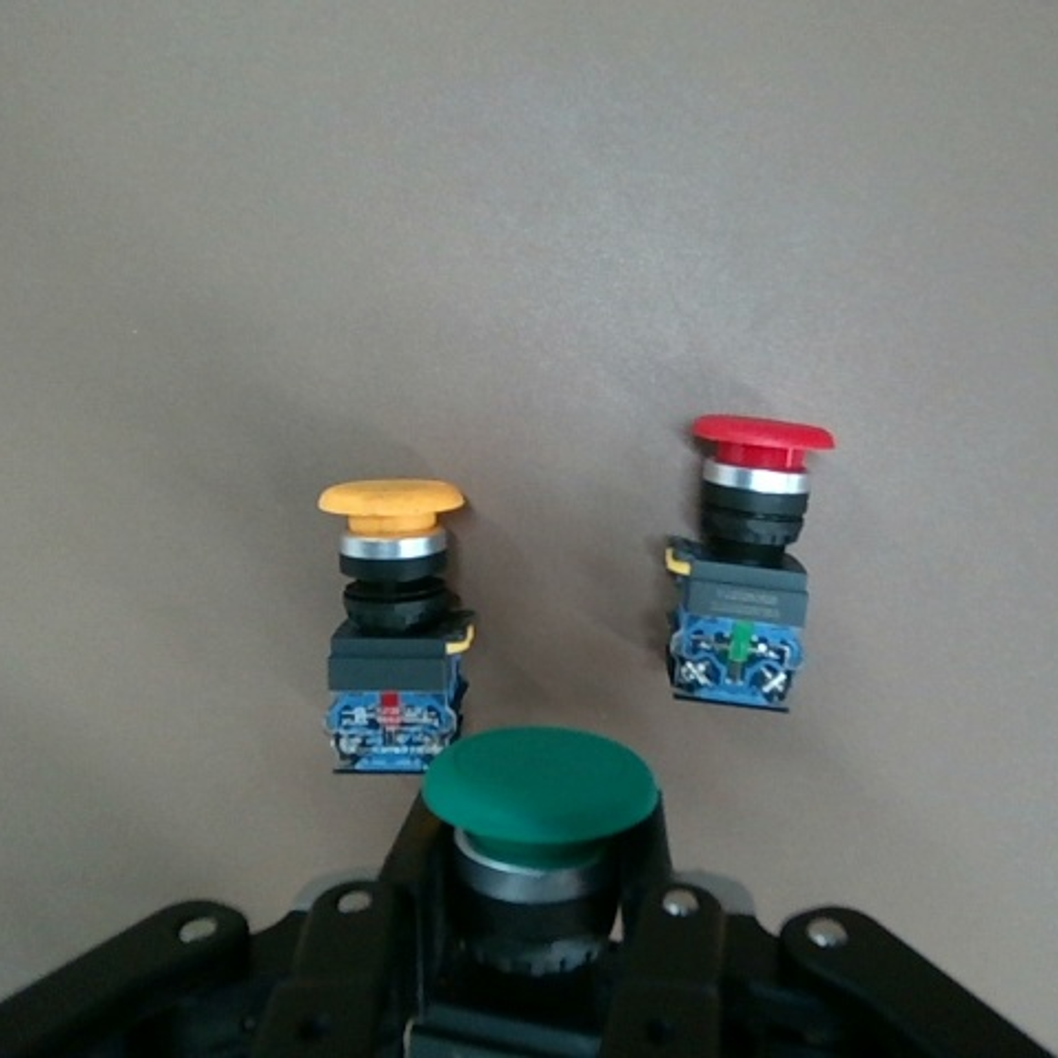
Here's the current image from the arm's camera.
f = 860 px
**Of right or left, which half of the picture lacks the red-capped?
[A] right
[B] left**
B

**After rotating the image 180 degrees, does the green button near column 538, row 794 appear to the left of the red-capped?
[A] no
[B] yes**
A

**Considering only the red-capped and the green button near column 538, row 794, is the red-capped in the foreground or the background?
[A] the foreground
[B] the background**
B

